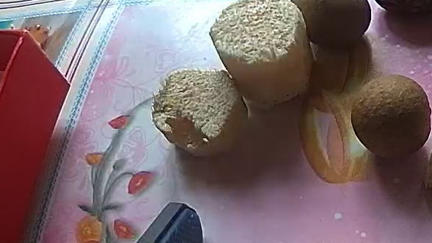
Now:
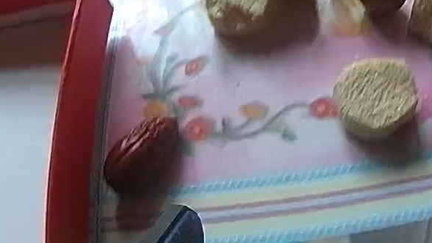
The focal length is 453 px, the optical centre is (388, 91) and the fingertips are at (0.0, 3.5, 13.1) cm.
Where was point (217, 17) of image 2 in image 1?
[165, 129]
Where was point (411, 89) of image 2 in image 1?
out of view
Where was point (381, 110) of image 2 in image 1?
out of view
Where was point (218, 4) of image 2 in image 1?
[168, 111]
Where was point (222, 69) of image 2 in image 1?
[169, 194]
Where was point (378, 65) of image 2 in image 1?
out of view
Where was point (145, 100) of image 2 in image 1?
[82, 213]
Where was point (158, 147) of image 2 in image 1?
out of view
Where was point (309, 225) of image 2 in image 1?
out of view
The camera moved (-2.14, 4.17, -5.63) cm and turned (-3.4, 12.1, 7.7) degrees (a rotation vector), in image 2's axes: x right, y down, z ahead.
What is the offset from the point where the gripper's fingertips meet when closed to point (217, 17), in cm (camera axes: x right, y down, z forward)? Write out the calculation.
In image 1: (165, 129)
Lens distortion: significant, but it mostly cancels in the depth
Without the rotation = (165, 129) rotated by (3.4, -12.1, -7.7) degrees = (39, 146)
Shift in x = 39 - 217 = -178 px
Pixels from centre = 39 - 388 = -349 px
Depth = (focal length * move right - pixels from centre * move ahead) / shift = (453 * (-2.14) - (-349) * (-5.63)) / (-178) = (-969.42 - 1964.87) / (-178) = -2934.29 / (-178) = 16.5 cm
Right of the camera ≈ -6.6 cm
Down from the camera ≈ -2.9 cm
Offset = (right, down, depth) - fingertips = (-6.6, -2.9, 16.5) - (0.0, 3.5, 13.1) = (-6.6, -6.4, 3.4) cm
Between the fingers? no
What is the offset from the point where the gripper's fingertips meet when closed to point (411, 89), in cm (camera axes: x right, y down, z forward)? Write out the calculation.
In image 1: out of view, so can't triangulate
Estimated depth ≈ 14.7 cm
Right of the camera = (x - centre x) * depth / focal length = (411 - 388) * 14.7 / 453 = 0.7 cm
Down from the camera = (y - centre y) * depth / focal length = (89 - 91) * 14.7 / 453 = -0.1 cm
Offset = (right, down, depth) - fingertips = (0.7, -0.1, 14.7) - (0.0, 3.5, 13.1) = (0.7, -3.6, 1.6) cm
Between the fingers? no
